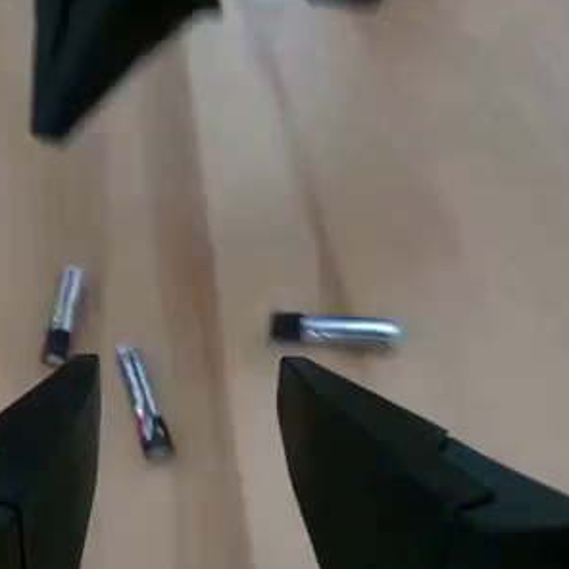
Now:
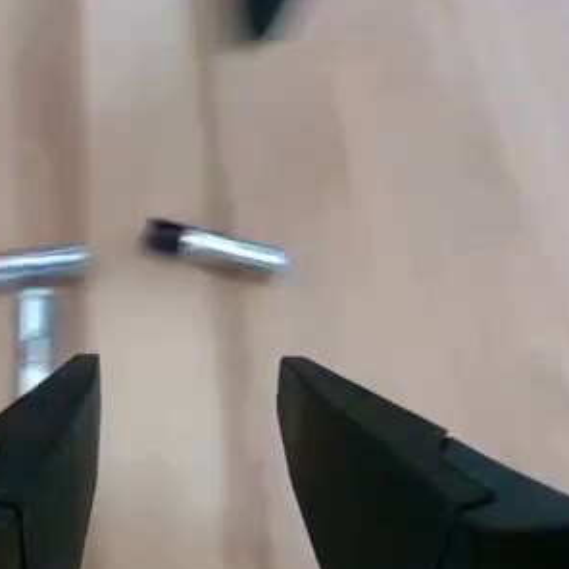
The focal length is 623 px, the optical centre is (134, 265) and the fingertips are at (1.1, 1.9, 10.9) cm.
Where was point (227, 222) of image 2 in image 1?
[343, 308]
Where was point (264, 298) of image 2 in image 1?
[385, 368]
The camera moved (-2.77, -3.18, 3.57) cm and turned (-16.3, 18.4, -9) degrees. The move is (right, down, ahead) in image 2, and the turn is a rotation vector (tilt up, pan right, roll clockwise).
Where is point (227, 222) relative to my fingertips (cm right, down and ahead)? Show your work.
Same point in image 1: (343, 308)
Lens distortion: small
With the camera's turn undone = (343, 308) rotated by (16.3, -18.4, 9) degrees = (142, 146)
Disparity in x = 142 - 227 = -85 px
Pixels from centre = 142 - 134 = 8 px
Depth = (focal length * move right - pixels from centre * move ahead) / disparity = (623 * (-2.77) - 8 * 3.57) / (-85) = (-1725.71 - 28.56) / (-85) = -1754.27 / (-85) = 20.6 cm
Right of the camera = (x - centre x) * depth / focal length = (227 - 134) * 20.6 / 623 = 3.1 cm
Down from the camera = (y - centre y) * depth / focal length = (222 - 265) * 20.6 / 623 = -1.4 cm
Offset = (right, down, depth) - fingertips = (3.1, -1.4, 20.6) - (1.1, 1.9, 10.9) = (2.0, -3.3, 9.7) cm
Between the fingers? no
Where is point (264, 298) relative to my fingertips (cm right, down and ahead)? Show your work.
Same point in image 1: (385, 368)
Lens distortion: small
With the camera's turn undone = (385, 368) rotated by (16.3, -18.4, 9) degrees = (167, 208)
Disparity in x = 167 - 264 = -97 px
Pixels from centre = 167 - 134 = 33 px
Depth = (focal length * move right - pixels from centre * move ahead) / disparity = (623 * (-2.77) - 33 * 3.57) / (-97) = (-1725.71 - 117.81) / (-97) = -1843.52 / (-97) = 19.0 cm
Right of the camera = (x - centre x) * depth / focal length = (264 - 134) * 19.0 / 623 = 4.0 cm
Down from the camera = (y - centre y) * depth / focal length = (298 - 265) * 19.0 / 623 = 1.0 cm
Offset = (right, down, depth) - fingertips = (4.0, 1.0, 19.0) - (1.1, 1.9, 10.9) = (2.9, -0.9, 8.1) cm
Between the fingers? no
